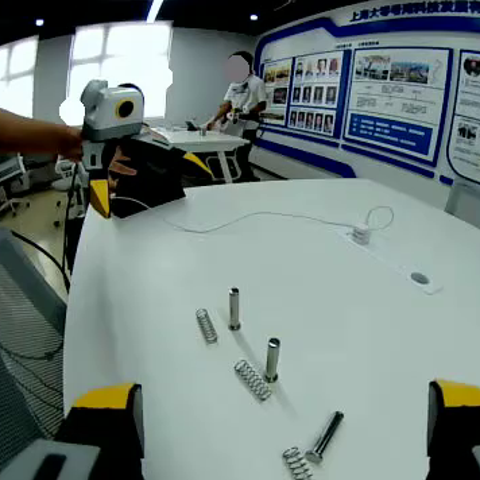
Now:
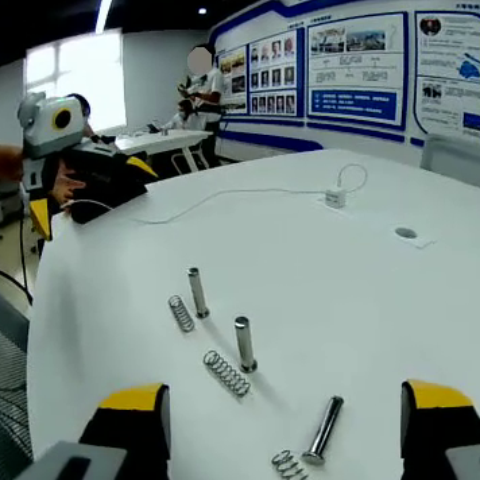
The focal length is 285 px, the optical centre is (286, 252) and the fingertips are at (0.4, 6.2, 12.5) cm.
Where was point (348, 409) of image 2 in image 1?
[345, 423]
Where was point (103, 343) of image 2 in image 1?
[139, 340]
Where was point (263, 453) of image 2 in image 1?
[276, 448]
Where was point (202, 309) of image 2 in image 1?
[235, 322]
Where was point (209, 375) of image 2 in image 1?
[238, 380]
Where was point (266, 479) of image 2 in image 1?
[275, 469]
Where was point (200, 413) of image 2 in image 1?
[223, 410]
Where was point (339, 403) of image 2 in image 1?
[339, 417]
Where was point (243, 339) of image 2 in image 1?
[271, 355]
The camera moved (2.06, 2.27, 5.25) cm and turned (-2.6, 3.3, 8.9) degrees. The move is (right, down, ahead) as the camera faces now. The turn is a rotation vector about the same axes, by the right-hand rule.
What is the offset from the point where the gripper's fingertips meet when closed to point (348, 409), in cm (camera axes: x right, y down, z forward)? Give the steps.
In image 1: (345, 423)
Lens distortion: too large to triangulate
Depth ≈ 20.0 cm
Right of the camera ≈ 4.9 cm
Down from the camera ≈ 12.5 cm
Offset = (right, down, depth) - fingertips = (4.9, 12.5, 20.0) - (0.4, 6.2, 12.5) = (4.5, 6.3, 7.5) cm
Would the fingertips close on that exact spot? no
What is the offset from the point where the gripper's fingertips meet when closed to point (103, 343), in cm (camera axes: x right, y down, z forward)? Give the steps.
In image 1: (139, 340)
Lens distortion: too large to triangulate
Depth ≈ 25.2 cm
Right of the camera ≈ -20.0 cm
Down from the camera ≈ 9.9 cm
Offset = (right, down, depth) - fingertips = (-20.0, 9.9, 25.2) - (0.4, 6.2, 12.5) = (-20.4, 3.7, 12.7) cm
Would the fingertips close on that exact spot? no
